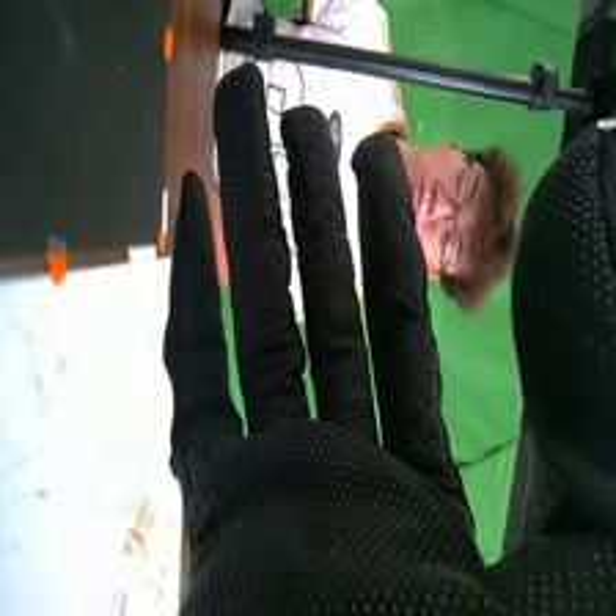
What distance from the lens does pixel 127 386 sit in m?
0.285

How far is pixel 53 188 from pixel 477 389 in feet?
3.933

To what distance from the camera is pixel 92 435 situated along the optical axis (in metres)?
0.247

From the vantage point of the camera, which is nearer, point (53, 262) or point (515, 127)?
point (53, 262)

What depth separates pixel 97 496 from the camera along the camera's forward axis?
0.257m

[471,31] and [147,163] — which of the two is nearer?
[147,163]

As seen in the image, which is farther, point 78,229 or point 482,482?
point 482,482

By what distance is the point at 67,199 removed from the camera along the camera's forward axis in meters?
0.207

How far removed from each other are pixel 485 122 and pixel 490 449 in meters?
0.649

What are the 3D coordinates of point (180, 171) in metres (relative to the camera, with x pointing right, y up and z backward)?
(-0.149, 0.086, -0.353)

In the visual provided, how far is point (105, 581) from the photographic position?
10.69 inches

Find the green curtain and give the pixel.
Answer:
(471, 42)

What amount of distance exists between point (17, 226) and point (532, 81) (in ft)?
1.716

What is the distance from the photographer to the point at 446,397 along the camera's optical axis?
112.7cm

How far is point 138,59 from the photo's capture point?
267mm

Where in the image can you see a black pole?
[400, 67]

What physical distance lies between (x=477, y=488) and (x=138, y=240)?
1.235 meters

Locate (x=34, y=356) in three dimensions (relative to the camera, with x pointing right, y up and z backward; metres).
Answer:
(-0.174, -0.018, -0.194)

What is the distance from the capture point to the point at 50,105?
0.190m
